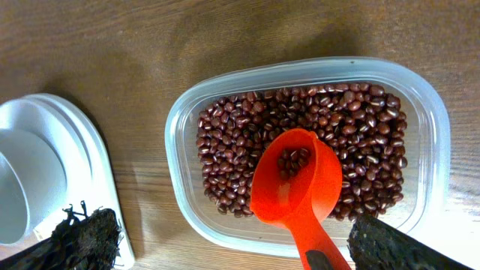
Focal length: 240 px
If an object sitting exactly at the photo's centre swapped places with the bowl at (32, 175), which way would the bowl at (32, 175) move, left or right?
right
Turn this picture through a half turn: is the bowl at (32, 175) then on the right or left of it?
right
